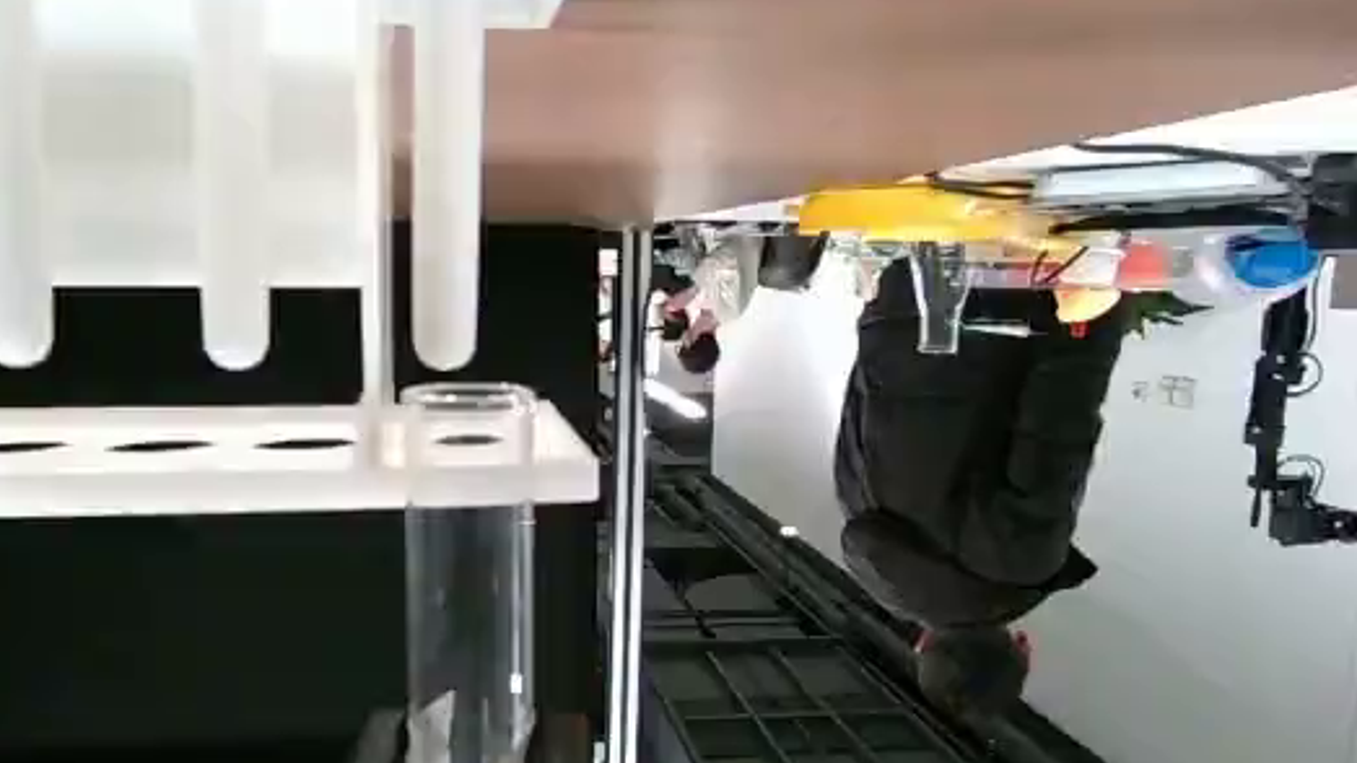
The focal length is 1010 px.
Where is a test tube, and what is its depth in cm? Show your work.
Position in the image: (468, 442)
Endpoints: (411, 714), (533, 714)
Size in the image = 533 - 411 = 122 px
Actual size: about 1.7 cm
Distance from the camera = focal length * actual size / size in the image = 1010 * 1.7 / 122 = 14.1 cm
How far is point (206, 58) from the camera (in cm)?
13.5
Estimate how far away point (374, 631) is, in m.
1.435
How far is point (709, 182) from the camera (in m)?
0.698
